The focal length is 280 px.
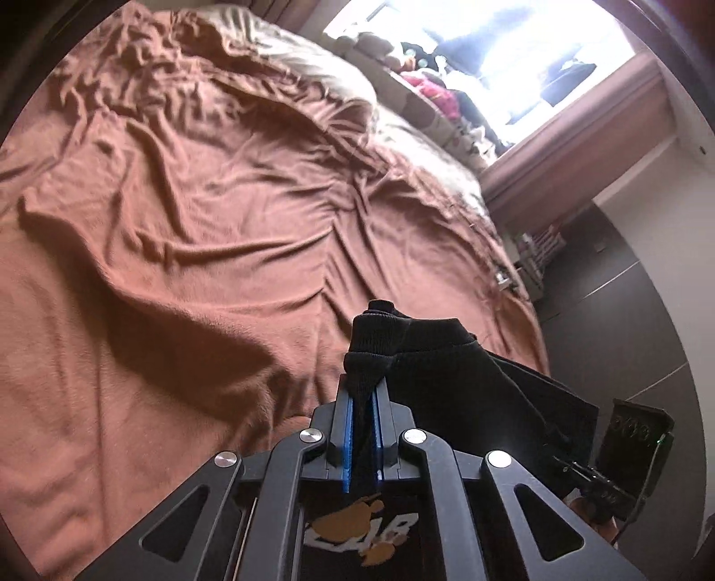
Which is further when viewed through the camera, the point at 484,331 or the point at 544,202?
the point at 544,202

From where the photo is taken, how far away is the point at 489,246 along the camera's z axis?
766 millimetres

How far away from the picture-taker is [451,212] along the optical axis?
641mm

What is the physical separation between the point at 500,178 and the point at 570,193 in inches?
23.51

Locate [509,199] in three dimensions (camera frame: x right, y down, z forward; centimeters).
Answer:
(88.7, -64.7, 136.7)

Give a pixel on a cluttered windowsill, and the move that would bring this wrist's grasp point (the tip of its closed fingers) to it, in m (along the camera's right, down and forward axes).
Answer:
(438, 85), offset (0.455, -1.323, 1.016)

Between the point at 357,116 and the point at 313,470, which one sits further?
the point at 357,116

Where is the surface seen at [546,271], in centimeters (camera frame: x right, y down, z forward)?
(129.1, -25.8, 156.9)

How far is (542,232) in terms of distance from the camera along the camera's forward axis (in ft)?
4.941

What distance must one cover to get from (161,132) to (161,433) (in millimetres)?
377

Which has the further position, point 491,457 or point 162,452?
point 162,452

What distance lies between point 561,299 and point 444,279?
57.29 inches

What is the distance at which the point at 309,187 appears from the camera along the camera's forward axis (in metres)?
0.387

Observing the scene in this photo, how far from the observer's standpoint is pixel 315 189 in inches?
15.74

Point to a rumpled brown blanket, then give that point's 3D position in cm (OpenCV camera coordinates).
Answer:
(201, 215), at (-17.4, -10.3, 25.4)

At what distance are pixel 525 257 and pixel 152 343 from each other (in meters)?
1.677

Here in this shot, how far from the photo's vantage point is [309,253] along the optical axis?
1.071 feet

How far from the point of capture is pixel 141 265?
17.9 centimetres

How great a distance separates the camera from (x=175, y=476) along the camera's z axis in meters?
0.128

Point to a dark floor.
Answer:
[626, 291]

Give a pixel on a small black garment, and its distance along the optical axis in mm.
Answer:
(469,385), 143 mm
